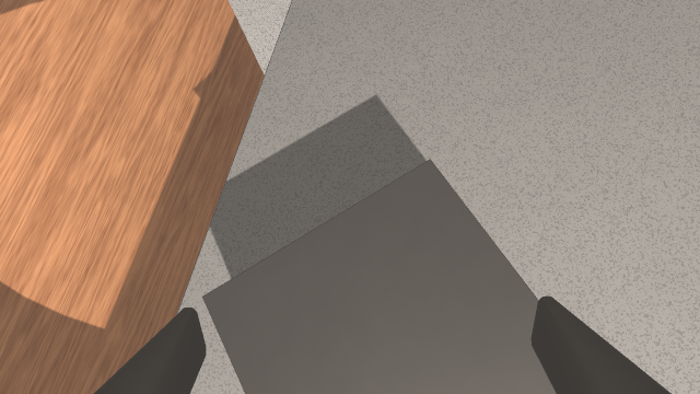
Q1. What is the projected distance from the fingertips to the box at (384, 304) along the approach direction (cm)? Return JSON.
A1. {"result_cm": 16.1}

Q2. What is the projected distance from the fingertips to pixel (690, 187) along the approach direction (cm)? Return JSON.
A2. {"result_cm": 29.3}

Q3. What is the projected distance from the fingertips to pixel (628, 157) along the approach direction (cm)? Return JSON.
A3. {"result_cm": 32.3}

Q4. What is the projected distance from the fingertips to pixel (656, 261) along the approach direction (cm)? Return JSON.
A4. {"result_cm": 24.4}

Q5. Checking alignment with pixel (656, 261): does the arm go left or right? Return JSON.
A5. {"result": "right"}

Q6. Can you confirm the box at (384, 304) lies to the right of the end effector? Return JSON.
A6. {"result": true}

